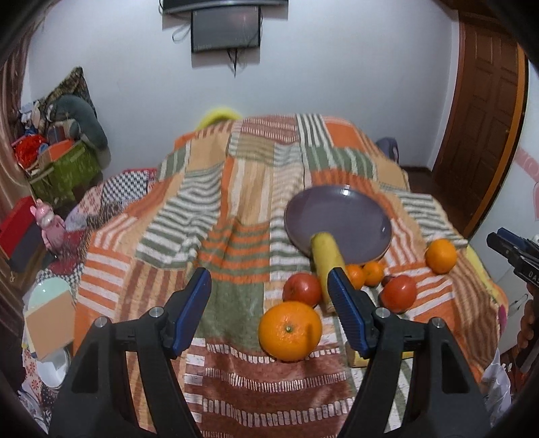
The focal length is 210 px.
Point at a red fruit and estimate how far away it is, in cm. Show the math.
Position in the image: (304, 288)
Opposite edges: (284, 284), (322, 292)
Apparent size = sqrt((322 - 284)^2 + (292 - 284)^2) = 39 px
Real size: about 4.5 cm
Distance from the camera = focal length * real size / apparent size = 210 * 4.5 / 39 = 24.2 cm
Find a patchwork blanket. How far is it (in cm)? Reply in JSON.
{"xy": [210, 209], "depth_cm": 38.8}
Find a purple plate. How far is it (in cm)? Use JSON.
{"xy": [360, 227], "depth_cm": 33.9}
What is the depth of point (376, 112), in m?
1.296
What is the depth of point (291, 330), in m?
0.173
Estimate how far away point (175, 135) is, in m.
1.183
